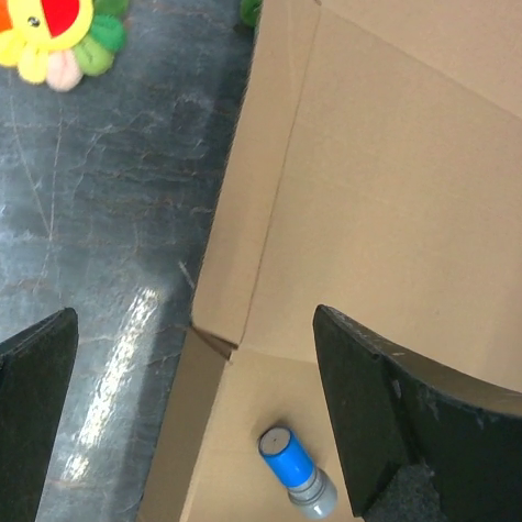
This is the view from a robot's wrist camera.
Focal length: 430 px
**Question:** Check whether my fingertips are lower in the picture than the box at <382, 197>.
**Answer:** yes

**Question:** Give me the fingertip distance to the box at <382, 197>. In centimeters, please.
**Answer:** 15.3

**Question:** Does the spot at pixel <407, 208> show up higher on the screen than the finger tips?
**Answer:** yes

